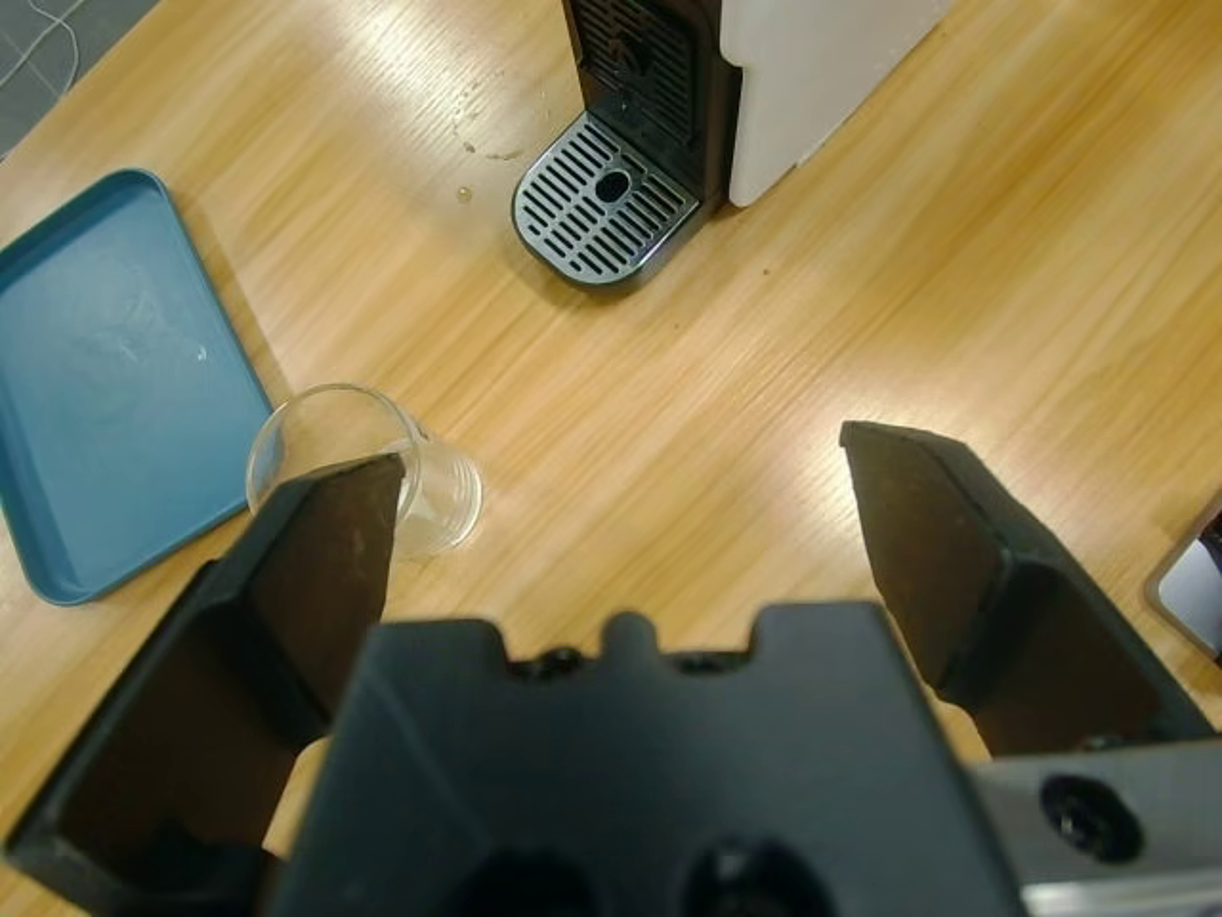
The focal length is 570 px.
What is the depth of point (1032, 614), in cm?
7.4
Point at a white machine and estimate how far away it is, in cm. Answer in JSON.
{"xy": [715, 96], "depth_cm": 22.6}
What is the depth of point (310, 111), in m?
0.348
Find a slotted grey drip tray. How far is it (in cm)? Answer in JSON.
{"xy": [600, 211], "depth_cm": 29.5}
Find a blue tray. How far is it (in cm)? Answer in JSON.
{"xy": [134, 402], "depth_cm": 33.2}
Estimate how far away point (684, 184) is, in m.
0.290
